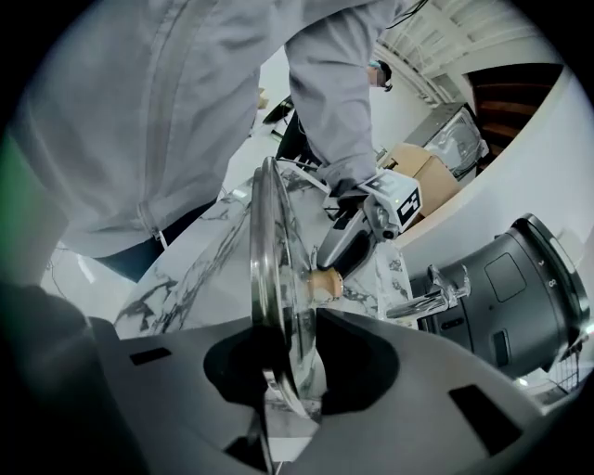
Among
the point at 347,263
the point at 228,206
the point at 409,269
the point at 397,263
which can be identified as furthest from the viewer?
the point at 409,269

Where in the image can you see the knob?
(326, 282)

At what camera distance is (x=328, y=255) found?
189 mm

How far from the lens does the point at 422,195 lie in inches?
21.61

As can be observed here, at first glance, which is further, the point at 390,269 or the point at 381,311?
the point at 390,269

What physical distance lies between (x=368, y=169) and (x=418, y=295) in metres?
0.640

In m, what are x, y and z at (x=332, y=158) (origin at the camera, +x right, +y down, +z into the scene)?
(0.050, -0.126, 0.195)

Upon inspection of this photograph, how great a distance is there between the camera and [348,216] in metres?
0.208

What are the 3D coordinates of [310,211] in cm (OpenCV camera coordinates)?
(2.8, -7.7, 36.8)

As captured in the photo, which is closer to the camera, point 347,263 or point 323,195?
point 347,263

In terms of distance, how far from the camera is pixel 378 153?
37.80 inches

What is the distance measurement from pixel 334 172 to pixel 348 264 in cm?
15.1

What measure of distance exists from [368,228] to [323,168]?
12.3 centimetres

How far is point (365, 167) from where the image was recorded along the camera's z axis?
198 millimetres

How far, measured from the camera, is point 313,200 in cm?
34.5

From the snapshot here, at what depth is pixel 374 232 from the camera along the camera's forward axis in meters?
0.210

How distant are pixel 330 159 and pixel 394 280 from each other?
0.355 metres

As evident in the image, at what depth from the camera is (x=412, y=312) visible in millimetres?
213
